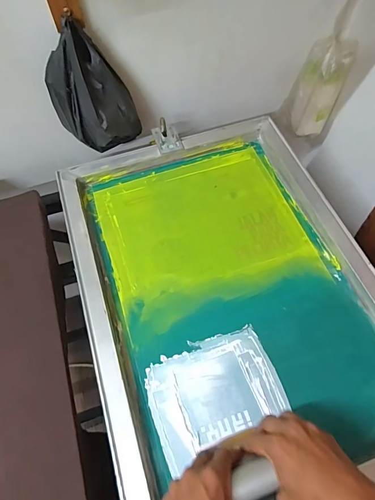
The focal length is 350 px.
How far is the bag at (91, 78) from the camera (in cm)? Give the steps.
Edges: (62, 16), (140, 133)
True span ~ 26.8 cm
Span in the image = sqrt((140 - 62)**2 + (133 - 16)**2) = 141 px
Distance = focal length * true span / span in the image = 350 * 26.8 / 141 = 66.5 cm
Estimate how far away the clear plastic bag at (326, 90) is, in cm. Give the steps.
Edges: (339, 40), (297, 135)
True span ~ 25.5 cm
Span in the image = sqrt((339 - 297)**2 + (135 - 40)**2) = 104 px
Distance = focal length * true span / span in the image = 350 * 25.5 / 104 = 85.8 cm
